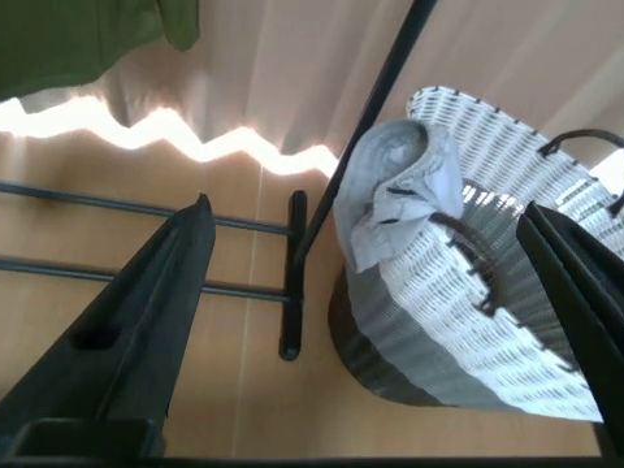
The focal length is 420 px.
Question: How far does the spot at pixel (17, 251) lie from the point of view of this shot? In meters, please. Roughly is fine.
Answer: 0.72 meters

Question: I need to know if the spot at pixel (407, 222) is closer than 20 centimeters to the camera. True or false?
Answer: false

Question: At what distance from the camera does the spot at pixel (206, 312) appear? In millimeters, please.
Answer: 764 millimeters

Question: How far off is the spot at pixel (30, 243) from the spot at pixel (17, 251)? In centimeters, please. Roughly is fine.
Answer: 2 centimeters

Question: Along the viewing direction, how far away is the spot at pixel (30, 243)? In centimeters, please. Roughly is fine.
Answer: 73 centimeters

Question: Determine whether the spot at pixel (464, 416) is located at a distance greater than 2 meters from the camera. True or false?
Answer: false

